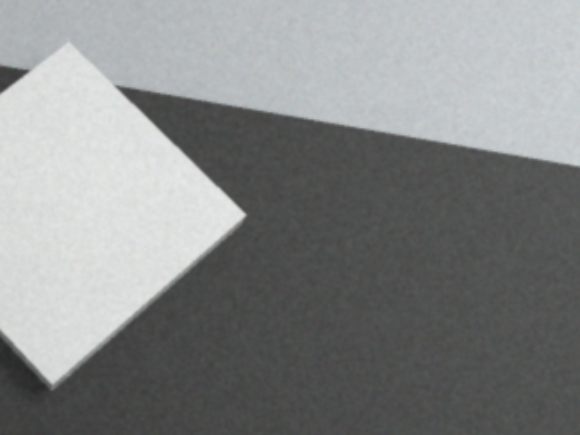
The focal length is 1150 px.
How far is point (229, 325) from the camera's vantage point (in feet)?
1.019

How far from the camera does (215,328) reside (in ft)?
1.015

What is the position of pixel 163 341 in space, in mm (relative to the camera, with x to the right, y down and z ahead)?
(-34, 33, 305)

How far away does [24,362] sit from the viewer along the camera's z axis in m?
0.293

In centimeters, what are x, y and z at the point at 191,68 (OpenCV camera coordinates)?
(-2.9, -4.4, 34.2)

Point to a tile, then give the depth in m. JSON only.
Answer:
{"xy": [59, 213], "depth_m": 0.305}

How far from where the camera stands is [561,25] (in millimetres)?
376

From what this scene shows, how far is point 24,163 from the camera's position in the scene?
0.309 metres

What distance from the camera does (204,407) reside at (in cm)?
30.0

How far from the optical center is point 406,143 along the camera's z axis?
0.345m

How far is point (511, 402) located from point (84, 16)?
0.164 metres

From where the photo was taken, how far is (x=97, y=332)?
0.295m
